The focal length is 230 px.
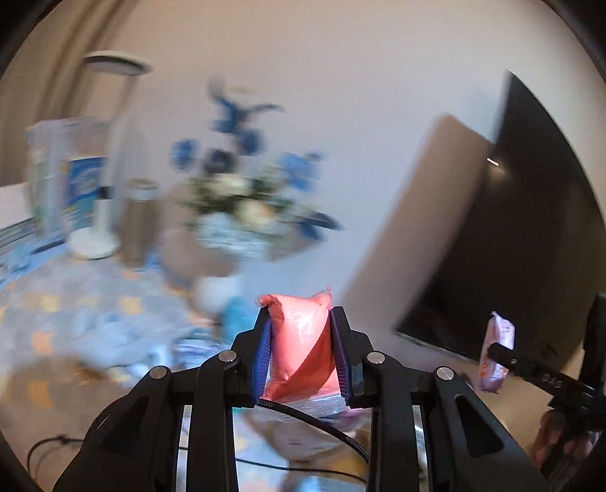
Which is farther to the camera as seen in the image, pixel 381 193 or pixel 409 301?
pixel 409 301

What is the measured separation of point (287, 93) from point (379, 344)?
0.559 meters

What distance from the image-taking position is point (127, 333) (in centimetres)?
29.0

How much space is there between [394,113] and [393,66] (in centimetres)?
10.2

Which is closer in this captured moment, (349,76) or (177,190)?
(349,76)

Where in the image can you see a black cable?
[322, 426]

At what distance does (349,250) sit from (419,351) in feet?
1.083

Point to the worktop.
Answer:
(76, 314)

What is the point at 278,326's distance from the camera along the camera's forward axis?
0.103 m

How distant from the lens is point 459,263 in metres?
0.299

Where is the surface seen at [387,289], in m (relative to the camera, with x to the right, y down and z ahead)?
(0.175, 0.077, 0.440)

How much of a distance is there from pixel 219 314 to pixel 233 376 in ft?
1.201

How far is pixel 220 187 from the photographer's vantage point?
314mm

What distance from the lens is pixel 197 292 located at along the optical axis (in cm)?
39.3

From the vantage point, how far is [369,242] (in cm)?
41.4

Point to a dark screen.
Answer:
[530, 234]

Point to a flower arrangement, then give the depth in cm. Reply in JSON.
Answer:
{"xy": [246, 196], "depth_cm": 33.4}

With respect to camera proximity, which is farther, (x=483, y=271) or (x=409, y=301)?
(x=409, y=301)

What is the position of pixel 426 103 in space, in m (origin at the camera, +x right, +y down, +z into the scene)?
(0.228, -0.266, 0.309)

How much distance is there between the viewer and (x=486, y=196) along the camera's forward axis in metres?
0.262

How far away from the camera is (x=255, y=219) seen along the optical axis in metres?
0.324

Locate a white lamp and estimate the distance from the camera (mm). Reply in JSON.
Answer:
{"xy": [113, 152], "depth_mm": 373}

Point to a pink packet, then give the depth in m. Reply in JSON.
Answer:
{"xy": [301, 346], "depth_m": 0.099}
